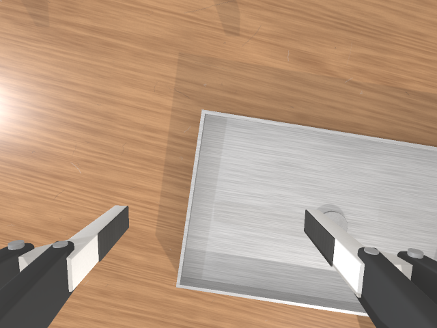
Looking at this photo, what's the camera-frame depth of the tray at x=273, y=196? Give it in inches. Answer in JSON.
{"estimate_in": 7.2}
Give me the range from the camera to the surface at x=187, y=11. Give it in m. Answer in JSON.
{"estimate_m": 0.169}
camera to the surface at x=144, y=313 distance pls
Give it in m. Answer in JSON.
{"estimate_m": 0.200}
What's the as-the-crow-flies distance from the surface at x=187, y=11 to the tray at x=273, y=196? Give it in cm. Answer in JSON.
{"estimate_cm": 13.0}
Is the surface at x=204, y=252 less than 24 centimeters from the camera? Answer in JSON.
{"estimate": true}
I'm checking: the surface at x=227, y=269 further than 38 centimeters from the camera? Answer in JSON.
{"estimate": false}
